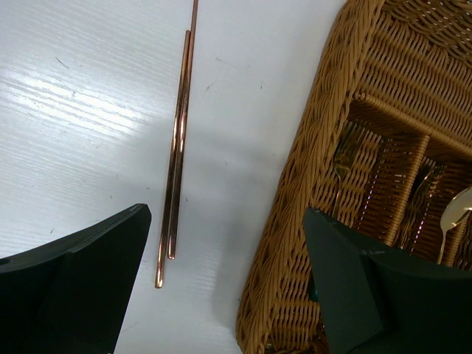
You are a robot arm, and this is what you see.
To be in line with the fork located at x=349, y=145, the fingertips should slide 12.2 cm right.
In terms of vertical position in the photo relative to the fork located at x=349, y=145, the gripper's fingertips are further down.
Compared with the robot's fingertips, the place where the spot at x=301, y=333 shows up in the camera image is lower.
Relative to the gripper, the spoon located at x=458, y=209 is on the right.
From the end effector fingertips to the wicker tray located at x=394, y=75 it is 26.6 cm.
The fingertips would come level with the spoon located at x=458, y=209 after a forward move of 8.2 cm.
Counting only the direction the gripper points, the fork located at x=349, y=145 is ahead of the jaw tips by 13.5 cm.
